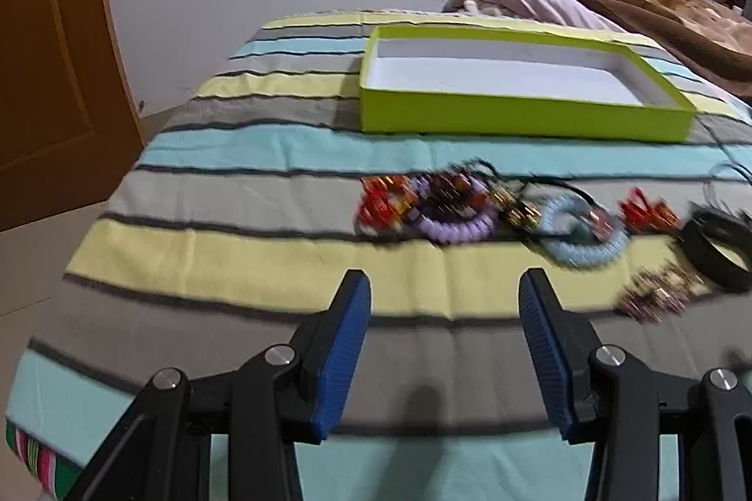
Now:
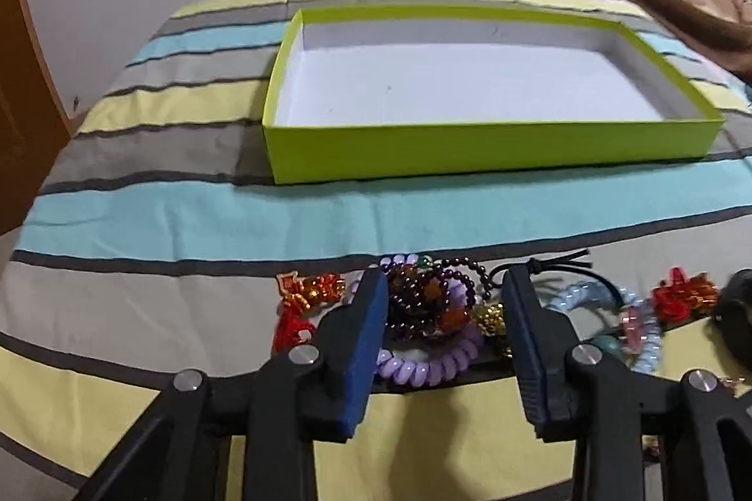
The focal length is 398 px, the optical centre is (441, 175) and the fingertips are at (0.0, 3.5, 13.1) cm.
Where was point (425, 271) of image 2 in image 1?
[456, 172]
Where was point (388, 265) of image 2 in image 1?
[436, 173]
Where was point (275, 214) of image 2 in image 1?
[361, 147]
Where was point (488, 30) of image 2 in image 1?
[521, 51]
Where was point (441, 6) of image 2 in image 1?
[484, 33]
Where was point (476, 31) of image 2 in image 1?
[512, 51]
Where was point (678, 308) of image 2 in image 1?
[642, 221]
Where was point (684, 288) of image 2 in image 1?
[647, 208]
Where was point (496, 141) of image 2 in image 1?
[517, 111]
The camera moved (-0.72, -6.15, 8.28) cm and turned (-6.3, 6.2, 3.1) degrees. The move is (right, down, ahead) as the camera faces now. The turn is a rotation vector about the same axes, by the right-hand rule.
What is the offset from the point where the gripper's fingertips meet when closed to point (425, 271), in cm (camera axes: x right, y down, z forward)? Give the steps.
In image 1: (456, 172)
Lens distortion: small
Without the rotation = (456, 172) rotated by (6.3, -6.2, -3.1) degrees = (411, 128)
Shift in y = 128 - 271 = -143 px
Pixels from centre = 128 - 175 = -47 px
Depth = (focal length * move down - pixels from centre * move ahead) / shift = (398 * (-6.15) - (-47) * 8.28) / (-143) = (-2447.7 - (-389.16)) / (-143) = -2058.54 / (-143) = 14.4 cm
Right of the camera = (x - centre x) * depth / focal length = (425 - 441) * 14.4 / 398 = -0.6 cm
Down from the camera = (y - centre y) * depth / focal length = (271 - 175) * 14.4 / 398 = 3.5 cm
From the fingertips = (right, down, depth) - fingertips = (-0.6, 3.5, 14.4) - (0.0, 3.5, 13.1) = (-0.6, 0.0, 1.3) cm
Would the fingertips close on that exact spot? maybe
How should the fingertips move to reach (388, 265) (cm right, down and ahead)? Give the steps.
In image 1: (436, 173)
Lens distortion: small
Without the rotation = (436, 173) rotated by (6.3, -6.2, -3.1) degrees = (391, 130)
Shift in y = 130 - 265 = -135 px
Pixels from centre = 130 - 175 = -45 px
Depth = (focal length * move down - pixels from centre * move ahead) / shift = (398 * (-6.15) - (-45) * 8.28) / (-135) = (-2447.7 - (-372.6)) / (-135) = -2075.1 / (-135) = 15.4 cm
Right of the camera = (x - centre x) * depth / focal length = (388 - 441) * 15.4 / 398 = -2.1 cm
Down from the camera = (y - centre y) * depth / focal length = (265 - 175) * 15.4 / 398 = 3.5 cm
From the fingertips = (right, down, depth) - fingertips = (-2.1, 3.5, 15.4) - (0.0, 3.5, 13.1) = (-2.1, 0.0, 2.3) cm
Would the fingertips close on that exact spot? no
